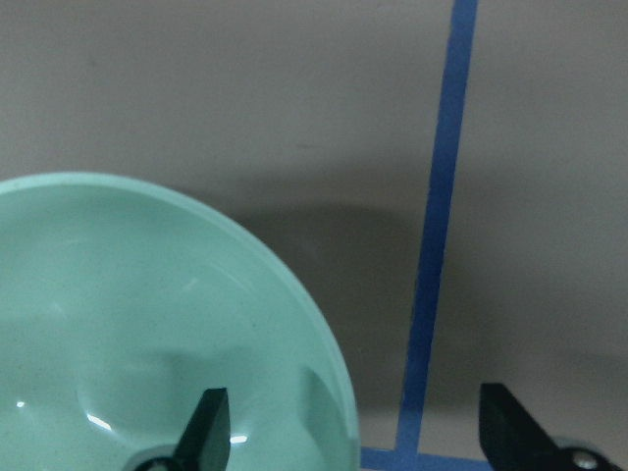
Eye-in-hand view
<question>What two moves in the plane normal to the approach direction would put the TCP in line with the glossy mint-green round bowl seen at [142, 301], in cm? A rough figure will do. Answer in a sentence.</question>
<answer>Before approaching the glossy mint-green round bowl seen at [142, 301], the arm must first move 8 cm left and 3 cm up.</answer>
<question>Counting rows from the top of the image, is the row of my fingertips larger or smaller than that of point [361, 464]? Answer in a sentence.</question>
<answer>The row number is smaller for the fingertips.</answer>
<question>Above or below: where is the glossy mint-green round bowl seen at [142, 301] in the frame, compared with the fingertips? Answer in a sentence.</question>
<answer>The glossy mint-green round bowl seen at [142, 301] appears above the fingertips in the frame.</answer>
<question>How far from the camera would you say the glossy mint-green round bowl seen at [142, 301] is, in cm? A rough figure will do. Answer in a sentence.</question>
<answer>The distance from the camera to the glossy mint-green round bowl seen at [142, 301] is 18 cm.</answer>
